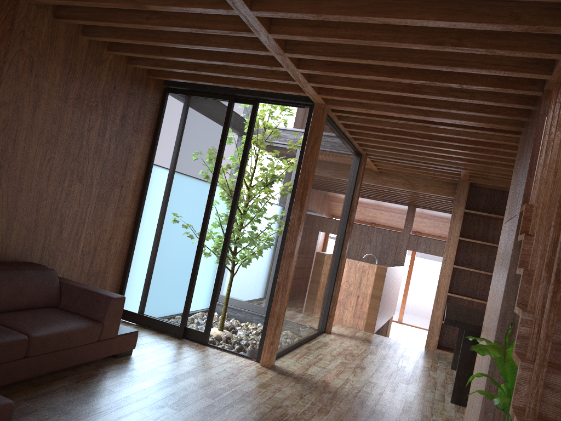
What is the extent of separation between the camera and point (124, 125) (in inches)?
169

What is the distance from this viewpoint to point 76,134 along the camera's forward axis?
12.5 ft

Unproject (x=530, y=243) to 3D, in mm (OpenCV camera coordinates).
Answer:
(1205, 149, 2424)

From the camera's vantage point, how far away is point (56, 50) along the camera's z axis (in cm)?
349

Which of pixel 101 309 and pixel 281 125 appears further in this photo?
pixel 281 125

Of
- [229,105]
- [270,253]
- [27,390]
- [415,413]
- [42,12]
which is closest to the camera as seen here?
[27,390]

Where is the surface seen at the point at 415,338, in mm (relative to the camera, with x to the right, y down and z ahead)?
(2516, 2477, 9614)

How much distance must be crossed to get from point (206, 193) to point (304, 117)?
97.2 inches

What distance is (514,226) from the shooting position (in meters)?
2.93

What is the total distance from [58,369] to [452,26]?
2.95 meters

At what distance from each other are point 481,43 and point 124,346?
10.1ft

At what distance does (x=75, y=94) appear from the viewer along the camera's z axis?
3721 millimetres

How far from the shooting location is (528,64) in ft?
8.75

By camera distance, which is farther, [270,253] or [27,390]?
[270,253]

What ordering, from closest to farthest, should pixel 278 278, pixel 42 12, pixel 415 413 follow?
pixel 42 12, pixel 415 413, pixel 278 278

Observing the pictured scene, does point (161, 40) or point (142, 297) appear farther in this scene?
point (142, 297)

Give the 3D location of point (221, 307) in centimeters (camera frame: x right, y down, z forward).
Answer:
(-90, 128, 657)

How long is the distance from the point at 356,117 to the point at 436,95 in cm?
130

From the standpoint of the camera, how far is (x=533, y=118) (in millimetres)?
3102

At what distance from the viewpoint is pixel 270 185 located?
5339 millimetres

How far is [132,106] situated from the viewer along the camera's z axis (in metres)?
4.36

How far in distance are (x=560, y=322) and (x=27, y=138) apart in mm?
3404

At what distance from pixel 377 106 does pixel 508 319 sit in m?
2.01
